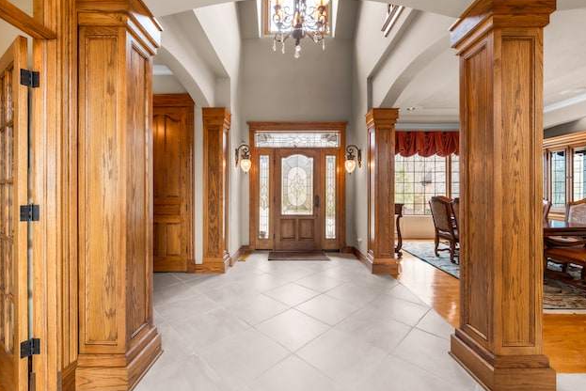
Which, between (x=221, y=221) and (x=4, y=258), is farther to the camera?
(x=221, y=221)

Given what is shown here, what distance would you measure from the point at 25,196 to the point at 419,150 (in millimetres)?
7583

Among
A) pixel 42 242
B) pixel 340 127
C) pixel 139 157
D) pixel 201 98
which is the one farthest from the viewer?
pixel 340 127

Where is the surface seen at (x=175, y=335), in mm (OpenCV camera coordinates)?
(-988, 1173, 2308)

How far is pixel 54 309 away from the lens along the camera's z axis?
155 centimetres

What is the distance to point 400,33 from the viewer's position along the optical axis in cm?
314

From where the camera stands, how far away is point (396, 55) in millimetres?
3399

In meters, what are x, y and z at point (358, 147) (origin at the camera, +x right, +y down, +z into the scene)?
(1.21, -0.89, 5.07)

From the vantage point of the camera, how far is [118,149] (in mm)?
1682

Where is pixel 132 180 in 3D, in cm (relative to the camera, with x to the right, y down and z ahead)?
(-104, -9, 177)

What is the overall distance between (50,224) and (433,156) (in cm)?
812

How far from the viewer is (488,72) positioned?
172cm

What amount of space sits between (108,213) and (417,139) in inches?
286

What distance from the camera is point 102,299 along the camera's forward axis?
5.51ft

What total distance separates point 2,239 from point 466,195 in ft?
10.1

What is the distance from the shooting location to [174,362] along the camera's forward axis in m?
1.94

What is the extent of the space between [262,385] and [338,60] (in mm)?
5642

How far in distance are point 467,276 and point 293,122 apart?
171 inches

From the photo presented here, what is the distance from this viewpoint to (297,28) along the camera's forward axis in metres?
3.52

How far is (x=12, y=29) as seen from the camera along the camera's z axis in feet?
5.79

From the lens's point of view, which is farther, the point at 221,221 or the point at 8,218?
the point at 221,221

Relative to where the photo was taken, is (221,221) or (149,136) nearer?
(149,136)

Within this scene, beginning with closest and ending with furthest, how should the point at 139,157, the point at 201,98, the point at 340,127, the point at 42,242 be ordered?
1. the point at 42,242
2. the point at 139,157
3. the point at 201,98
4. the point at 340,127
